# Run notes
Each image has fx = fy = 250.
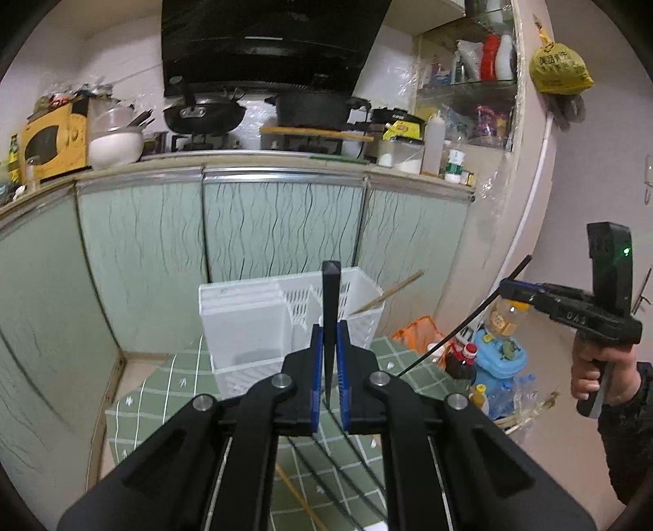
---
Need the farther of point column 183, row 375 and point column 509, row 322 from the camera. point column 509, row 322
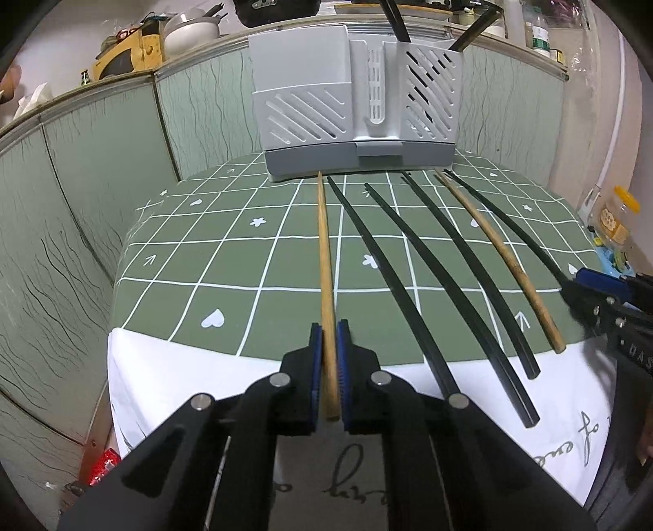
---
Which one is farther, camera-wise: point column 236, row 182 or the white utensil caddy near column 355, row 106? point column 236, row 182
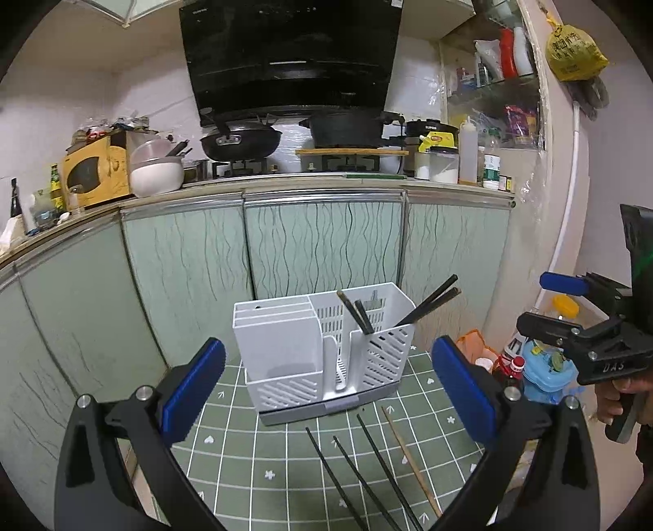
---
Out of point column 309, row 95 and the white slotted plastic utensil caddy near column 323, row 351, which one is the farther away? point column 309, row 95
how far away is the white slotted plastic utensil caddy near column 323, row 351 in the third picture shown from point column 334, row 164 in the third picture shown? ~81.5 centimetres
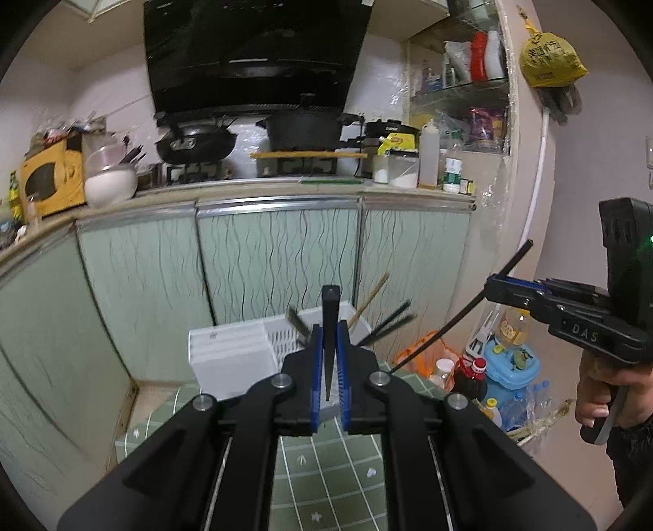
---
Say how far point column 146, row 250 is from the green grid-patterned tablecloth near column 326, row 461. ~67.9 centimetres
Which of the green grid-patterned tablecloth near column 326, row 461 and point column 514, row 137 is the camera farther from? point column 514, row 137
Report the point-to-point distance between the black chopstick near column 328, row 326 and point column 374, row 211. ~62.1 centimetres
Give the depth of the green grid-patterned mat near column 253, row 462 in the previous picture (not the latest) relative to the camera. ~27.3 centimetres
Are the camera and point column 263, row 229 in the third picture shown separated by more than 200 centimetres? no
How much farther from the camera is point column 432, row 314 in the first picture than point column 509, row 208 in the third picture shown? 32.2 centimetres
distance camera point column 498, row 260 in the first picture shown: ~74.3 centimetres
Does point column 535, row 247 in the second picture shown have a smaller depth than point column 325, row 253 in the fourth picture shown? yes
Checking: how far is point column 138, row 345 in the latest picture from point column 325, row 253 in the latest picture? ~74.8 centimetres
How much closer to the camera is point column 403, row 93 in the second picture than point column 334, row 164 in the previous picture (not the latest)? 71.3 centimetres
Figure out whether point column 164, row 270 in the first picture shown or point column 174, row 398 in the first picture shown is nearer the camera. point column 174, row 398 in the first picture shown
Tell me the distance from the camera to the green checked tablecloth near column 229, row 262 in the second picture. ~17.8 centimetres
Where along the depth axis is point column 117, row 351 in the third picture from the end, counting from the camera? ~12.1 centimetres
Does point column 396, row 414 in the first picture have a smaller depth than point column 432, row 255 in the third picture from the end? yes
